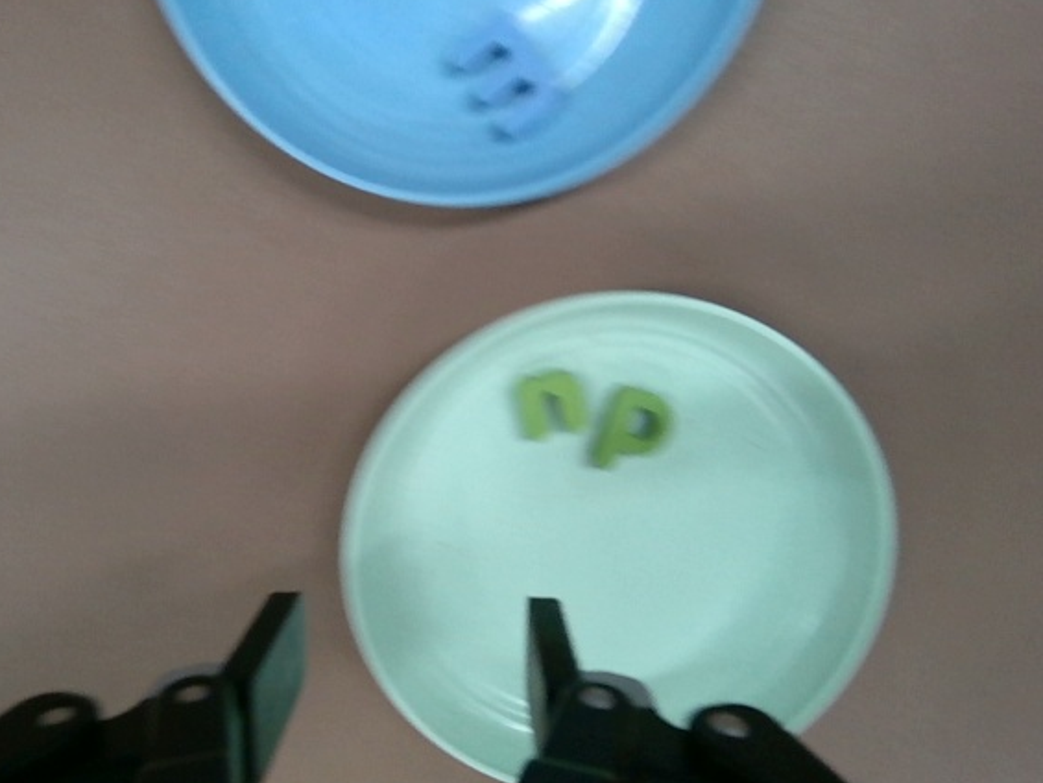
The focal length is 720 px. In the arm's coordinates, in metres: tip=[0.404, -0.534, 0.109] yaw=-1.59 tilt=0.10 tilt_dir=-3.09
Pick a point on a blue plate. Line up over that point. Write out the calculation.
Blue plate: pixel (438, 69)
Spot straight below the gripper: (429, 492)
Error right in the picture: about 0.008 m
Error up in the picture: about 0.152 m
Picture right, in the arm's axes = (cos(yaw), sin(yaw)) = (cos(-1.59), sin(-1.59)) = (-0.019, -1.000)
Picture up, in the arm's axes = (-sin(yaw), cos(yaw)) = (1.000, -0.019)
Move = error right * picture right + error up * picture up = 0.008 * (-0.019, -1.000) + 0.152 * (1.000, -0.019) = (0.152, -0.011) m
Goal = tip + move = (0.404, -0.534) + (0.152, -0.011) = (0.556, -0.545) m
Length of the move = sqrt(0.152^2 + (-0.011)^2) = 0.152 m
Already lined up (within 0.02 m)? 0.152 >= 0.02, so no
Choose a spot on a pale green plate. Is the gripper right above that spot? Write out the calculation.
Pale green plate: pixel (717, 564)
Spot straight below the gripper: (429, 492)
Error right in the picture: about 0.114 m
Error up in the picture: about -0.035 m
Picture right, in the arm's axes = (cos(yaw), sin(yaw)) = (cos(-1.59), sin(-1.59)) = (-0.019, -1.000)
Picture up, in the arm's axes = (-sin(yaw), cos(yaw)) = (1.000, -0.019)
Move = error right * picture right + error up * picture up = 0.114 * (-0.019, -1.000) + (-0.035) * (1.000, -0.019) = (-0.037, -0.113) m
Goal = tip + move = (0.404, -0.534) + (-0.037, -0.113) = (0.367, -0.647) m
Length of the move = sqrt((-0.037)^2 + (-0.113)^2) = 0.119 m
Lined up (within 0.02 m)? 0.119 >= 0.02, so no
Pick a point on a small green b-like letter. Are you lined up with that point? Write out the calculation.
Small green b-like letter: pixel (639, 420)
Spot straight below the gripper: (429, 492)
Error right in the picture: about 0.081 m
Error up in the picture: about 0.026 m
Picture right, in the arm's axes = (cos(yaw), sin(yaw)) = (cos(-1.59), sin(-1.59)) = (-0.019, -1.000)
Picture up, in the arm's axes = (-sin(yaw), cos(yaw)) = (1.000, -0.019)
Move = error right * picture right + error up * picture up = 0.081 * (-0.019, -1.000) + 0.026 * (1.000, -0.019) = (0.024, -0.081) m
Goal = tip + move = (0.404, -0.534) + (0.024, -0.081) = (0.428, -0.615) m
Length of the move = sqrt(0.024^2 + (-0.081)^2) = 0.084 m
Lined up (within 0.02 m)? 0.084 >= 0.02, so no
